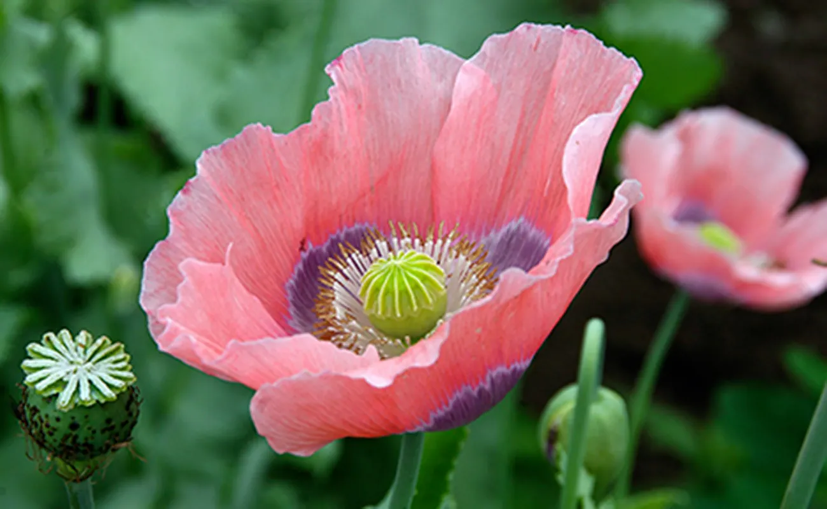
the pink poppy flower located at (413, 177) span (inches): 4
closest to lens, the spotted green seed pod located at (79, 401) or the green flower stem located at (650, 382): spotted green seed pod
the spotted green seed pod located at (79, 401)_width (inches): 1
the ruffled pink petal located at (443, 354) estimated length (inches): 3
nearer the camera, the ruffled pink petal located at (443, 354) or the pink poppy flower located at (413, 177): ruffled pink petal
